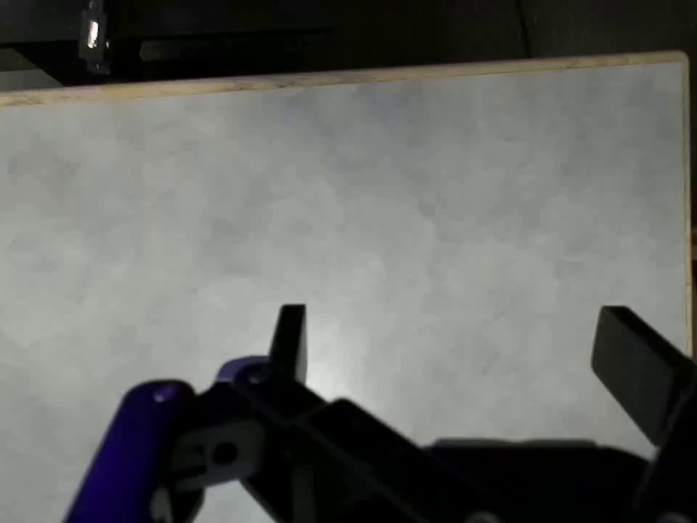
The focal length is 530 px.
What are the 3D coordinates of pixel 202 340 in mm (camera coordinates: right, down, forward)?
(-119, 64, 436)

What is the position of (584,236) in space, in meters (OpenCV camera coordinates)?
(0.227, -0.024, 0.510)

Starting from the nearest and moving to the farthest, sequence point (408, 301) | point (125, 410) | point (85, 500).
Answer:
point (85, 500), point (125, 410), point (408, 301)

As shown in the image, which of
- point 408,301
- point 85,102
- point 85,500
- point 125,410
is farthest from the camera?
point 408,301

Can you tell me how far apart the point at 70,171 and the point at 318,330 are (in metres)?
0.228

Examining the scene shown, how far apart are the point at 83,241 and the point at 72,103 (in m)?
0.103

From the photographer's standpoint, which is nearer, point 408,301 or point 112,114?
point 112,114

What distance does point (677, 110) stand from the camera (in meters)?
0.517

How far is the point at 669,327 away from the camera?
54.7 cm

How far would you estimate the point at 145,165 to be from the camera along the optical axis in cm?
41.4

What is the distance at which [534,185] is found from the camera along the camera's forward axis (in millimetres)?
491

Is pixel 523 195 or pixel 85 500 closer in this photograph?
pixel 85 500

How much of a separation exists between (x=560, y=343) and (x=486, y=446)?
46.2cm

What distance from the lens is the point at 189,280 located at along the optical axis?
16.89 inches

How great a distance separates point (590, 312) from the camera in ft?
1.712

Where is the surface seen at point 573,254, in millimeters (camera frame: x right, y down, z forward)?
(216, -7, 509)

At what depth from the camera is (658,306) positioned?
0.540 meters

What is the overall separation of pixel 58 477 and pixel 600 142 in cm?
55.1

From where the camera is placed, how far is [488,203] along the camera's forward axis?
0.483 m

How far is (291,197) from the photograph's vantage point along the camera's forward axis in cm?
44.1

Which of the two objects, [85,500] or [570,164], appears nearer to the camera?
[85,500]

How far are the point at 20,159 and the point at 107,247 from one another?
0.282 ft

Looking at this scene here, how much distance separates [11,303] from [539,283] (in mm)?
445
